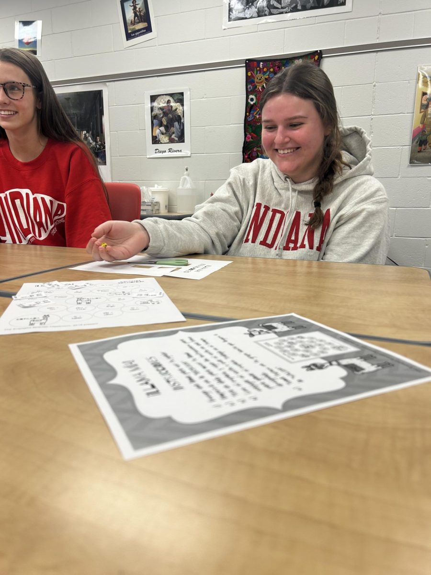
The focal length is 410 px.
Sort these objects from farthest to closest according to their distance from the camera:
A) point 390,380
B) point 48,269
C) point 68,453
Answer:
point 48,269
point 390,380
point 68,453

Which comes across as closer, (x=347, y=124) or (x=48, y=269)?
(x=48, y=269)

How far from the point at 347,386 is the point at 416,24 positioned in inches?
101

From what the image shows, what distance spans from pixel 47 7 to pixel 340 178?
298cm

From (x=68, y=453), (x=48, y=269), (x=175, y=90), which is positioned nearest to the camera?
(x=68, y=453)

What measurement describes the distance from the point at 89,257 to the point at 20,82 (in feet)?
2.83

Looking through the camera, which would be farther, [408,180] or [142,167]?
[142,167]

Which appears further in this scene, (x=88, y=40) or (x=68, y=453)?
(x=88, y=40)

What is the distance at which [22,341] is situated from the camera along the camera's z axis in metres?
0.48

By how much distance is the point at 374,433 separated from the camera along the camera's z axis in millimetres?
292

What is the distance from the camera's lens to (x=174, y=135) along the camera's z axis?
2861 millimetres

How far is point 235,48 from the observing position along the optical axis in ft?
8.48

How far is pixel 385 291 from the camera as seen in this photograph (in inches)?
28.0

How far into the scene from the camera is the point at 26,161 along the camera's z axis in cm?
155

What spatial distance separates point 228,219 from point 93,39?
2.46 metres

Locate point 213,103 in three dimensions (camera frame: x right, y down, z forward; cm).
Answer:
(-1, -123, 272)

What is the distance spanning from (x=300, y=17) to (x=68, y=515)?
9.30 ft

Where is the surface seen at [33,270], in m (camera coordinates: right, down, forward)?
(-0.40, -0.04, 0.90)

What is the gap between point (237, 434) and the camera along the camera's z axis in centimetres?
29

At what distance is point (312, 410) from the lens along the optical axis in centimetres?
32

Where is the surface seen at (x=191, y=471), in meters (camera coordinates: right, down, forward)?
(-0.01, 0.11, 0.25)

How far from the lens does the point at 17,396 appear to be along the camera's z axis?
0.35m

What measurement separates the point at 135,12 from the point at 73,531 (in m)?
3.32
